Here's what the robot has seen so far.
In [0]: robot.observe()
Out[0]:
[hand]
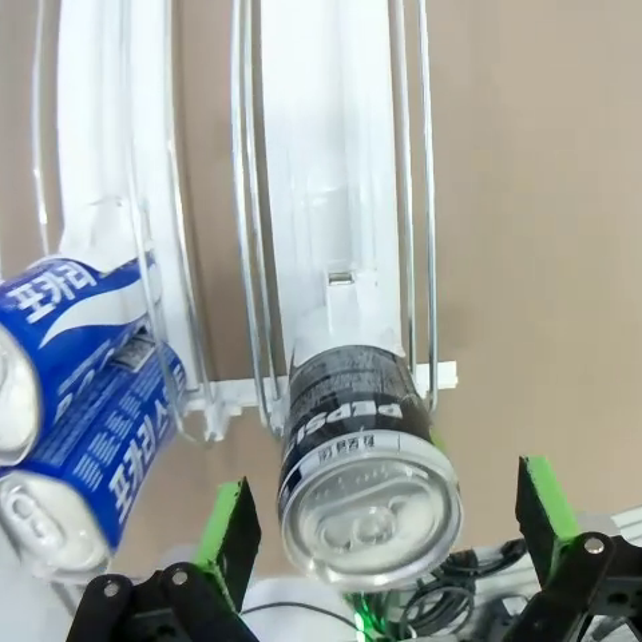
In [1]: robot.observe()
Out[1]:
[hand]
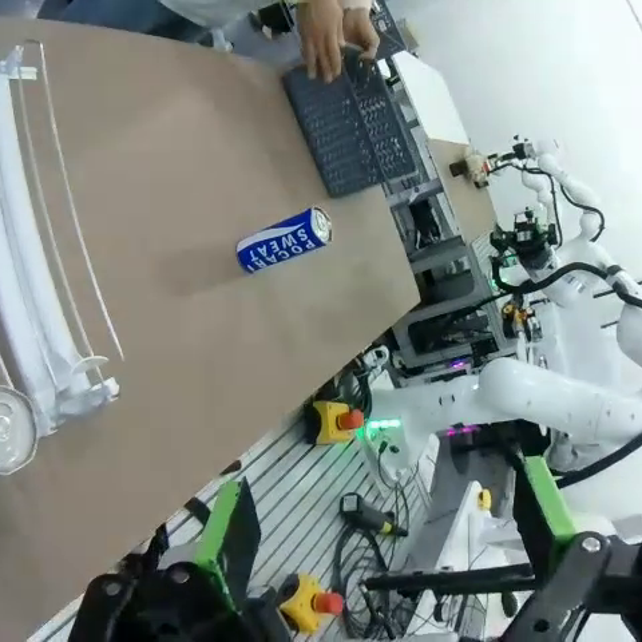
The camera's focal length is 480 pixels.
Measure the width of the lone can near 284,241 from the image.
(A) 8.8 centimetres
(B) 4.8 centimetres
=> (B)
